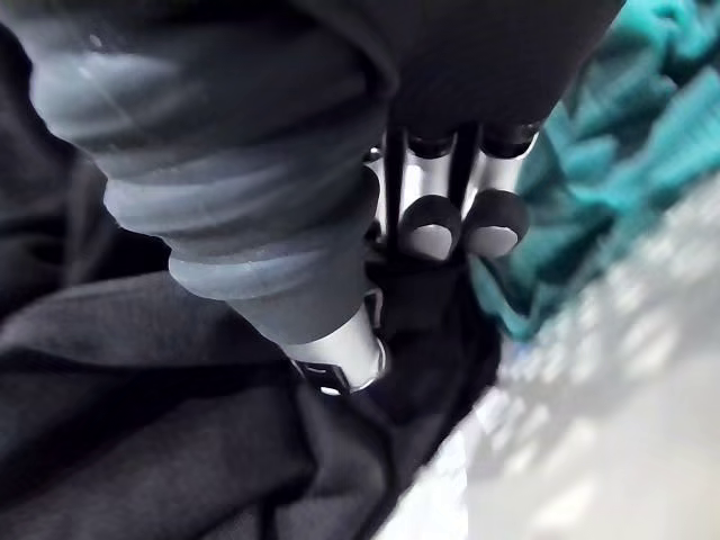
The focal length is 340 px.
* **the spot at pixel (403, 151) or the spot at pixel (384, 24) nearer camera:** The spot at pixel (384, 24)
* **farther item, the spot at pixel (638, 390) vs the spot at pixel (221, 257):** The spot at pixel (638, 390)
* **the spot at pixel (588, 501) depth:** 89 millimeters
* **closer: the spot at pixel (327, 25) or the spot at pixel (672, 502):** The spot at pixel (327, 25)
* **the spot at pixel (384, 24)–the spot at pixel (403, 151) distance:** 47 millimeters
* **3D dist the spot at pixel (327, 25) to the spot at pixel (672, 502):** 121 millimeters
